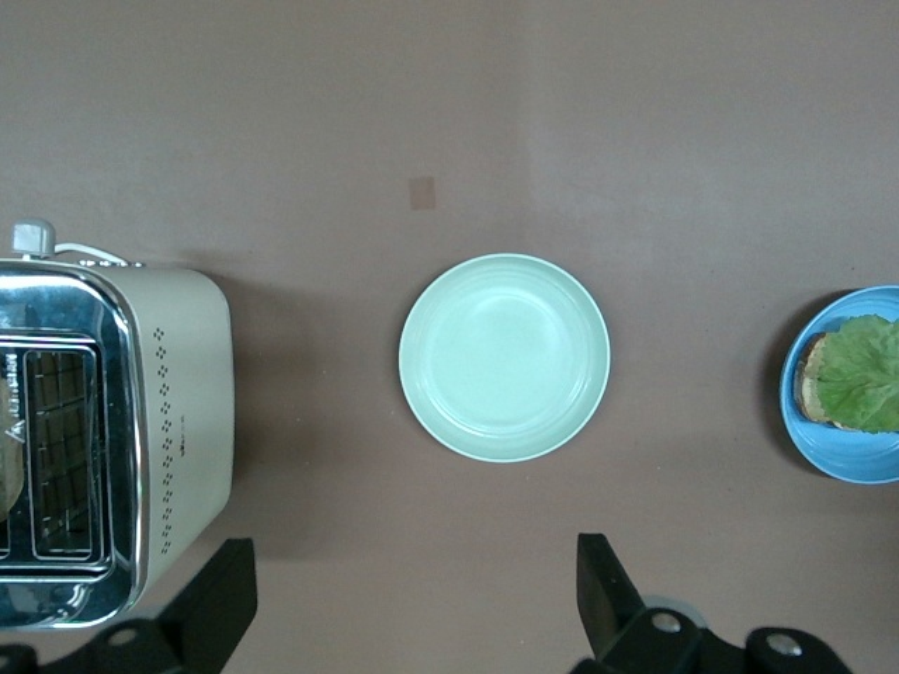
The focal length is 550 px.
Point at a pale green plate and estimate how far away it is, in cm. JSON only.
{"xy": [504, 358], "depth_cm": 53.1}
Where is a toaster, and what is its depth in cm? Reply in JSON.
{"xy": [170, 423], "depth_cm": 39.2}
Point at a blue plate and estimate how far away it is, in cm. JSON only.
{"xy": [829, 450], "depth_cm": 54.6}
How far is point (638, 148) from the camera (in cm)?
51.8
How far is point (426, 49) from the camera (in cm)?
50.1
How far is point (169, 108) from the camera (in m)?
0.500
